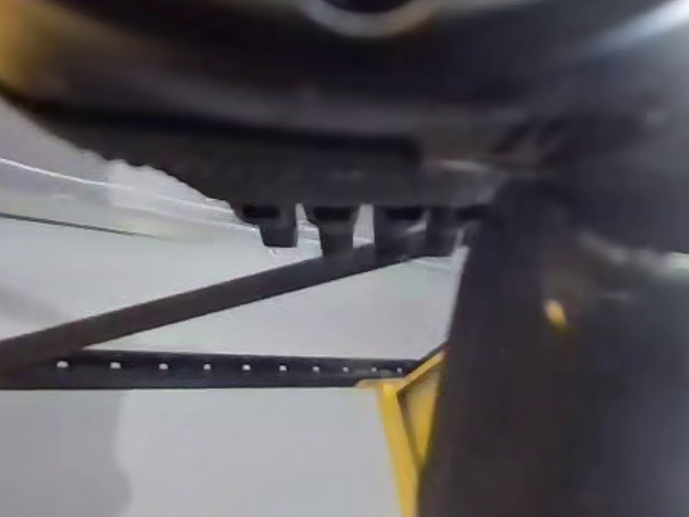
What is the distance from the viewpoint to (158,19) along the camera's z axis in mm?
41

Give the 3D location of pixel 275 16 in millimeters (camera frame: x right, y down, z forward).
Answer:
(-6, -21, 42)

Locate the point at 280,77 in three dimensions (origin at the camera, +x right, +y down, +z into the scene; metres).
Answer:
(-0.006, -0.016, 0.044)

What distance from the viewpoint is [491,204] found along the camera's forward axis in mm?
53

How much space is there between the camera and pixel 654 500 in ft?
0.150

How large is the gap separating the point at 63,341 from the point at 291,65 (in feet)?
1.945

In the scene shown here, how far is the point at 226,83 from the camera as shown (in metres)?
0.044

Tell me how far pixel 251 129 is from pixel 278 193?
11 millimetres

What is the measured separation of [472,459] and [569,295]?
2.5cm

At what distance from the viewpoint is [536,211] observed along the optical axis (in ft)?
0.166

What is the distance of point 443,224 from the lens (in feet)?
0.248

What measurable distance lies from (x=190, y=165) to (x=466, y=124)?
0.031 metres

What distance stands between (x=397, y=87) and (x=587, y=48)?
0.017 m

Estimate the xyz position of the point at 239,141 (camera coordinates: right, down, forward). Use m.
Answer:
(-0.011, -0.012, 0.049)

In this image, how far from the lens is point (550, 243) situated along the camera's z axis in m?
0.049

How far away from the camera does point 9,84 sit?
0.047 meters

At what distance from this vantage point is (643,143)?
4.5 cm
